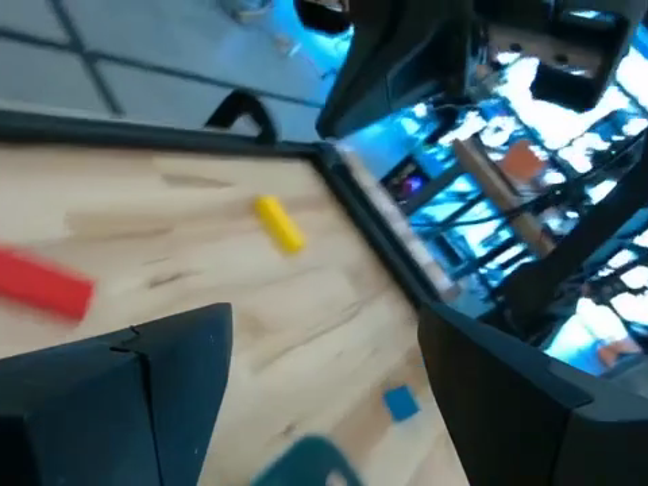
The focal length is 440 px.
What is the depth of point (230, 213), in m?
0.476
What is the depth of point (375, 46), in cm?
20.8
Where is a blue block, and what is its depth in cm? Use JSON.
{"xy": [400, 402], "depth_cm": 45.4}
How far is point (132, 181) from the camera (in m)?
0.410
